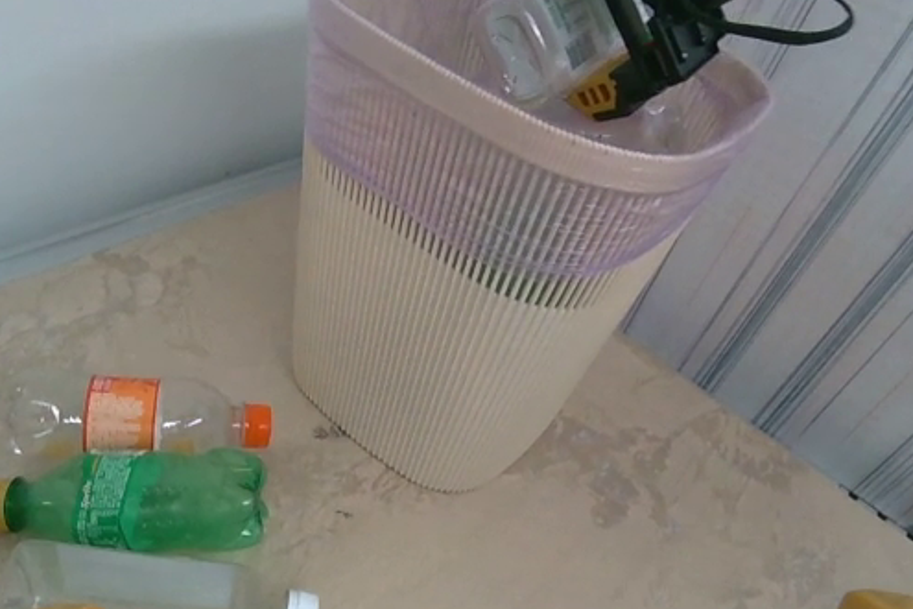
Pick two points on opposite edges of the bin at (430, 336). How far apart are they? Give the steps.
Real size ≈ 22.1 cm
Edges: (309, 83), (628, 309)
Size in the image = √((628 - 309)² + (309 - 83)²) = 391 px
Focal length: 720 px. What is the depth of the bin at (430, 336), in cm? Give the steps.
Distance = focal length × real size / size in the image = 720 × 22.1 / 391 = 40.7 cm
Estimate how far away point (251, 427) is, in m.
0.481
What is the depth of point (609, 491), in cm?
58.1
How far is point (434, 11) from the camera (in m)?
0.510
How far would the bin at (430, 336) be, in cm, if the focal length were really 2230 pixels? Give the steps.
Distance = focal length × real size / size in the image = 2230 × 22.1 / 391 = 126.0 cm
